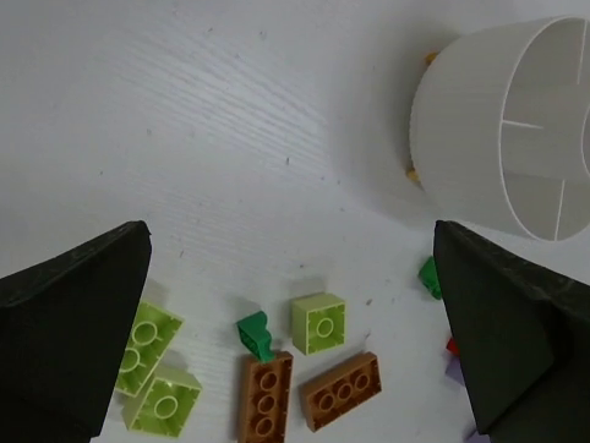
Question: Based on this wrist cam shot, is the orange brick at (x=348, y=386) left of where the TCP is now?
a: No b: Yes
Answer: a

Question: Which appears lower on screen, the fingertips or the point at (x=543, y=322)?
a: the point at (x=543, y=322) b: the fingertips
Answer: a

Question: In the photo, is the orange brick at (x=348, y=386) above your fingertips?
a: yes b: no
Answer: b

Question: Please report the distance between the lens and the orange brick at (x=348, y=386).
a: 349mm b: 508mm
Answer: a

